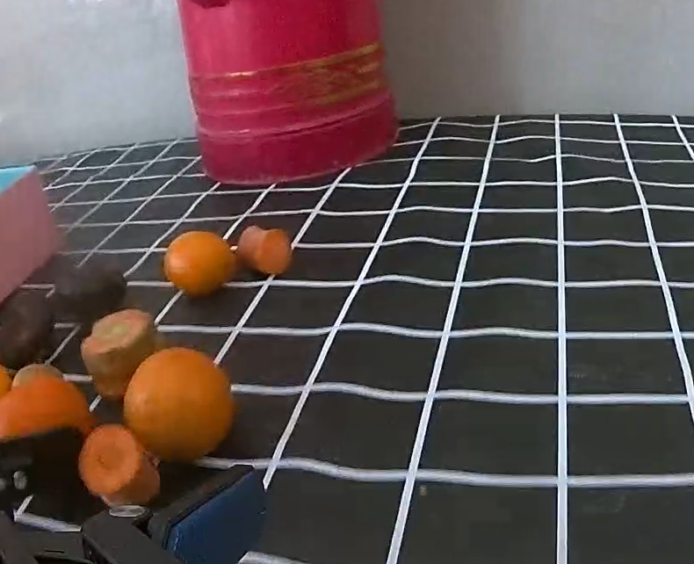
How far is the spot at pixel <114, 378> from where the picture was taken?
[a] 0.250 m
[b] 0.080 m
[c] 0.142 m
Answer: a
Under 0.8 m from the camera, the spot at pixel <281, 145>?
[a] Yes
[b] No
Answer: a
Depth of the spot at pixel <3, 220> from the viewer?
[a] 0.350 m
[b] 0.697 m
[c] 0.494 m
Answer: a
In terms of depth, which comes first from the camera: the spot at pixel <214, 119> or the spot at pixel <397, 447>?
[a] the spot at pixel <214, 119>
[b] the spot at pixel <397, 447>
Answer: b
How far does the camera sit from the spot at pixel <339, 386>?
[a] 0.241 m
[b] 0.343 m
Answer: a
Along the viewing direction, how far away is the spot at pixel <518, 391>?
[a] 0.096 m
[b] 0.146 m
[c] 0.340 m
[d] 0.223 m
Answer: d
